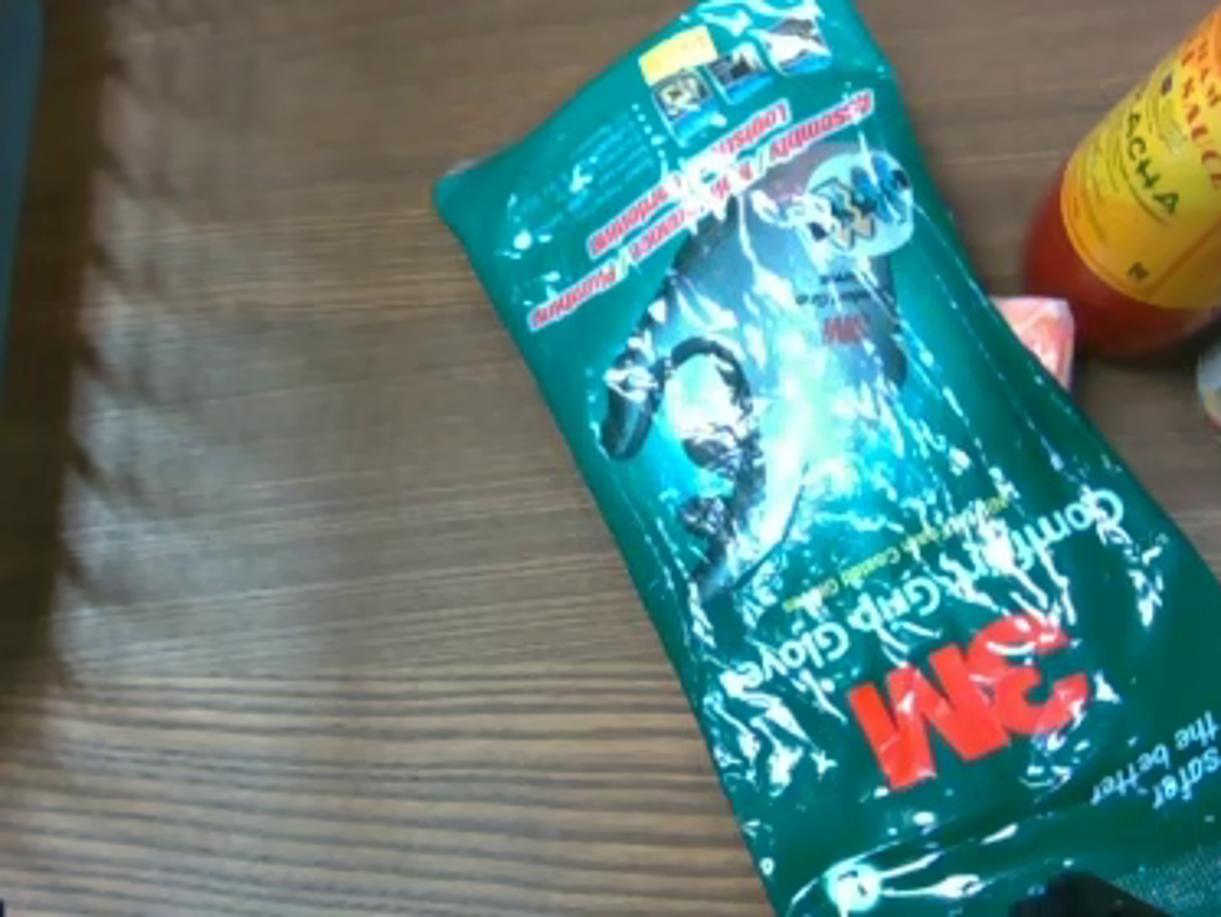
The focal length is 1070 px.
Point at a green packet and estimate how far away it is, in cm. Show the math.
Position in the image: (1000, 715)
Opposite edges: (682, 682), (1085, 419)
Apparent span = √((1085 - 682)² + (682 - 419)²) = 481 px
Real span ≈ 12.7 cm
Depth = focal length · real span / apparent span = 1070 · 12.7 / 481 = 28.3 cm
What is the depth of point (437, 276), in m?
0.36
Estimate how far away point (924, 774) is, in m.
0.28
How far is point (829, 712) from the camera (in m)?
0.29
